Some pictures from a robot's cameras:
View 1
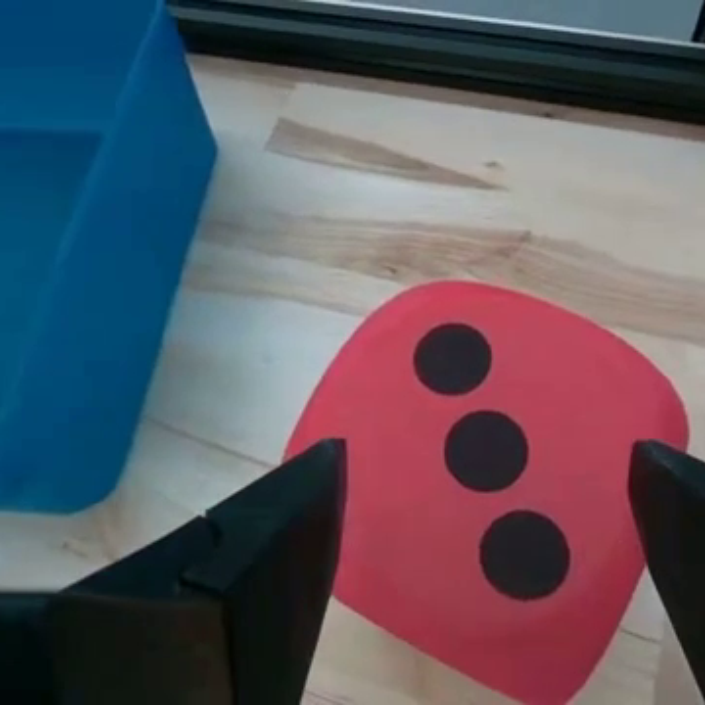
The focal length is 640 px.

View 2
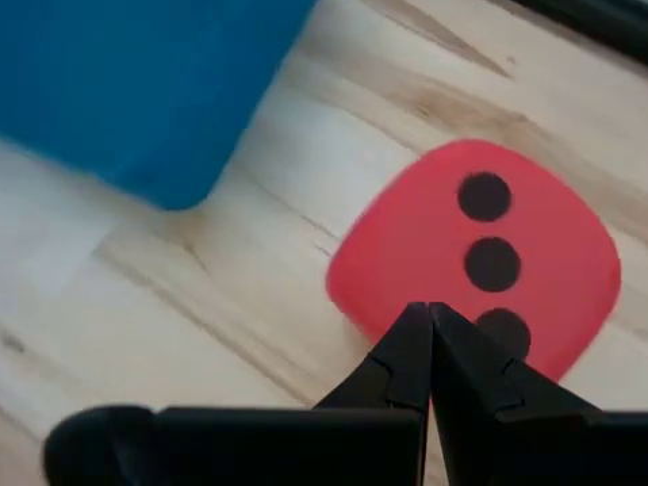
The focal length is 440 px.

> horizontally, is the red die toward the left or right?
Right
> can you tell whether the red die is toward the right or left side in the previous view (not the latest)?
Right
